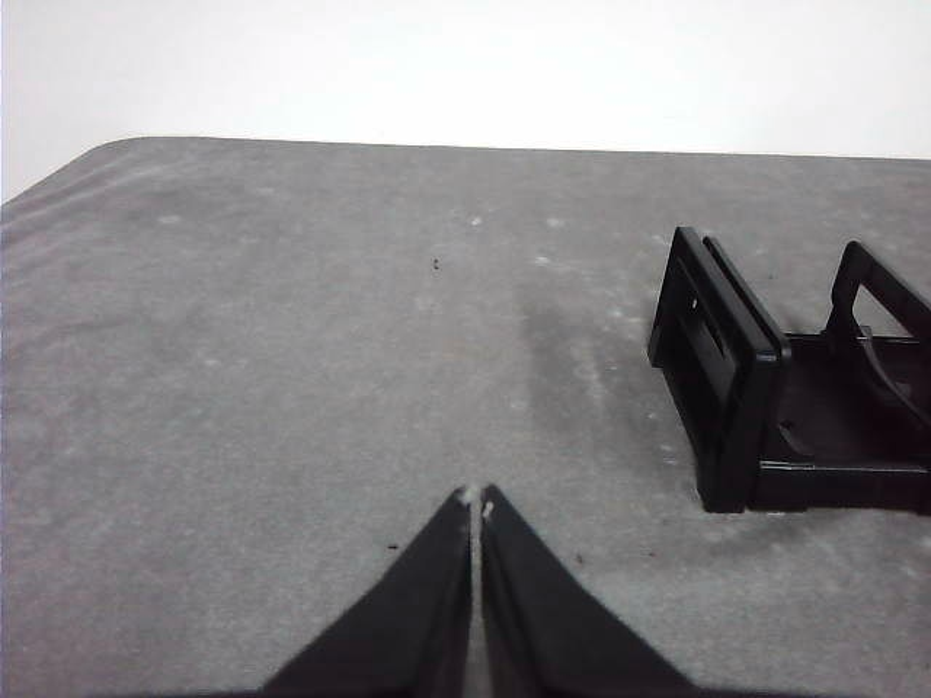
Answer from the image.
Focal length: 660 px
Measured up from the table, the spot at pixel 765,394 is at 6.1 cm.
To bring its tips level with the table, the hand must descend 11.5 cm.
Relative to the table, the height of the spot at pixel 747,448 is 3.4 cm.
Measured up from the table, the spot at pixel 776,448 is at 2.6 cm.
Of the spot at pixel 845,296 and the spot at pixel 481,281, the spot at pixel 481,281 is lower.
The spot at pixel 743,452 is 3.2 cm above the table.
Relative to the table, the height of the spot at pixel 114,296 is 0.0 cm.
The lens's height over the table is 20.8 cm.
